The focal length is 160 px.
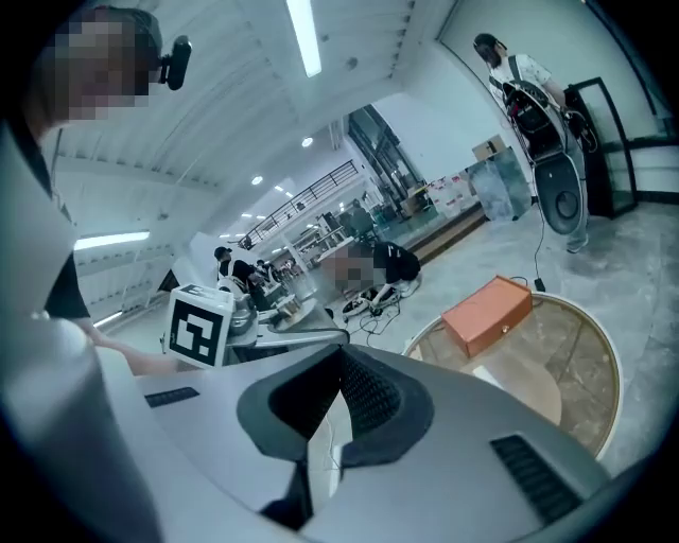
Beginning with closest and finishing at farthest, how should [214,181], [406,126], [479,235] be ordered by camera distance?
[479,235] < [214,181] < [406,126]

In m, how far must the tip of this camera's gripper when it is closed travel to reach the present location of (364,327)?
1.587

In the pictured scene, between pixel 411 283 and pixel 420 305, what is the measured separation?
330 mm

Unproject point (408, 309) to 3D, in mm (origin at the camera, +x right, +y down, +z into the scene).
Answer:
(633, 400, 1395)

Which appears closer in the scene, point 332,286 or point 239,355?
point 239,355

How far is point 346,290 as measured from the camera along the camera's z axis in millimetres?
2511

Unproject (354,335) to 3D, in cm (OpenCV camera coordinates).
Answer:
(14.3, 70.0, 153.1)

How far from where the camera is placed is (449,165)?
2419 mm

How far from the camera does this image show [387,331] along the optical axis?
1301mm

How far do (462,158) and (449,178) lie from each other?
44.5 cm

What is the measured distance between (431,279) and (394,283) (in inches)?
16.35

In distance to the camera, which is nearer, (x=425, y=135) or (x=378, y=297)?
(x=378, y=297)

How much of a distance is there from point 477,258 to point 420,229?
50.58 inches

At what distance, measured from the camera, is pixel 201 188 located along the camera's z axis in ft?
6.341

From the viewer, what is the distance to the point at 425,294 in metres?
1.427

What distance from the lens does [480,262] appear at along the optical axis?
1.260 meters

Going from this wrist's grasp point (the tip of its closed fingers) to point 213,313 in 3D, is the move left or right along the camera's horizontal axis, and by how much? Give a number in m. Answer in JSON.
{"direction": "left", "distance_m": 0.102}

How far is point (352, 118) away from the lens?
190.90 inches

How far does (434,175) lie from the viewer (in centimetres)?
300.3

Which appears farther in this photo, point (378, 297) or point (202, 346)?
point (378, 297)

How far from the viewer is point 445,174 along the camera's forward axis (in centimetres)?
267.7

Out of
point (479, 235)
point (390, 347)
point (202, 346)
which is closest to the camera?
point (202, 346)

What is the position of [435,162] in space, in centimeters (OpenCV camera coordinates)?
(196.9, -214.6, 271.1)

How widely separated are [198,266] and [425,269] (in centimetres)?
420.8

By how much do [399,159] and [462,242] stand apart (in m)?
3.959

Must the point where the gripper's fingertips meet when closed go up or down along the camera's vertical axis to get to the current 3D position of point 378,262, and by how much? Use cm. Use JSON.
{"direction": "up", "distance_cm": 9.0}

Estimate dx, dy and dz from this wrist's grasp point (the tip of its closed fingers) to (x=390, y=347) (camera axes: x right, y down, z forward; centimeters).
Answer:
(39.0, 56.7, 100.9)
